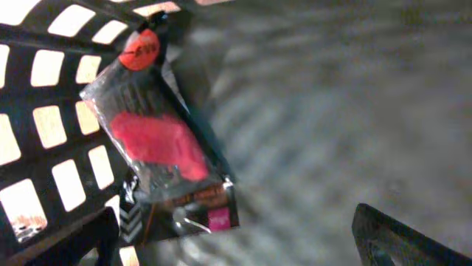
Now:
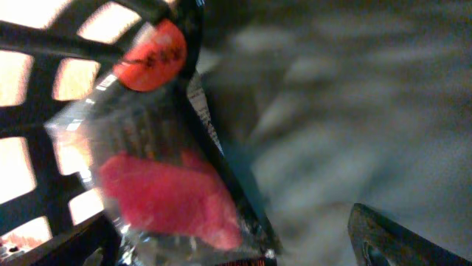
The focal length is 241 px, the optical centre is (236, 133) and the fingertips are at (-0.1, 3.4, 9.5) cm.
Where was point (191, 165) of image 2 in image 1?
[169, 119]
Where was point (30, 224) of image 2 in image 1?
[65, 163]
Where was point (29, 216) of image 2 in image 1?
[63, 158]
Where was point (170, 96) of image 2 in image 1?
[151, 74]
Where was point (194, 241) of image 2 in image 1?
[174, 169]
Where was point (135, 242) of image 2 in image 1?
[136, 169]
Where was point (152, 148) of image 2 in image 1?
[142, 108]
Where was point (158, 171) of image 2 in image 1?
[148, 123]
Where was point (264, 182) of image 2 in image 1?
[219, 131]
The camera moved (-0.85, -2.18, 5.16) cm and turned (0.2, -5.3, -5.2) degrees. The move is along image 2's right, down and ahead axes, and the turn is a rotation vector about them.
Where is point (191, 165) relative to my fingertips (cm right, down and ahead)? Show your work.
Match in image 1: (169, 119)
Lens distortion: small
With the camera's turn undone = (169, 119) rotated by (-0.2, 5.3, 5.2) degrees = (194, 115)
Shift in y = 115 - 165 = -50 px
Pixels from centre = 115 - 133 = -18 px
Depth = (focal length · move down - pixels from centre · move ahead) / shift = (241 · (-2.18) - (-18) · 5.16) / (-50) = (-525.38 - (-92.88)) / (-50) = -432.5 / (-50) = 8.7 cm
Right of the camera = (x - centre x) · depth / focal length = (191 - 236) · 8.7 / 241 = -1.6 cm
Down from the camera = (y - centre y) · depth / focal length = (165 - 133) · 8.7 / 241 = 1.2 cm
From the fingertips = (right, down, depth) - fingertips = (-1.6, 1.2, 8.7) - (-0.1, 3.4, 9.5) = (-1.5, -2.2, -0.8) cm
Would closing now pinch that exact spot? no
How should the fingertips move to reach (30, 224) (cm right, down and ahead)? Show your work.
Match in image 1: (65, 163)
Lens distortion: small
With the camera's turn undone = (65, 163) rotated by (-0.2, 5.3, 5.2) degrees = (95, 148)
Shift in y = 148 - 224 = -76 px
Pixels from centre = 148 - 133 = 15 px
Depth = (focal length · move down - pixels from centre · move ahead) / shift = (241 · (-2.18) - 15 · 5.16) / (-76) = (-525.38 - 77.4) / (-76) = -602.78 / (-76) = 7.9 cm
Right of the camera = (x - centre x) · depth / focal length = (30 - 236) · 7.9 / 241 = -6.8 cm
Down from the camera = (y - centre y) · depth / focal length = (224 - 133) · 7.9 / 241 = 3.0 cm
From the fingertips = (right, down, depth) - fingertips = (-6.8, 3.0, 7.9) - (-0.1, 3.4, 9.5) = (-6.7, -0.4, -1.6) cm
Would closing now pinch that exact spot? no
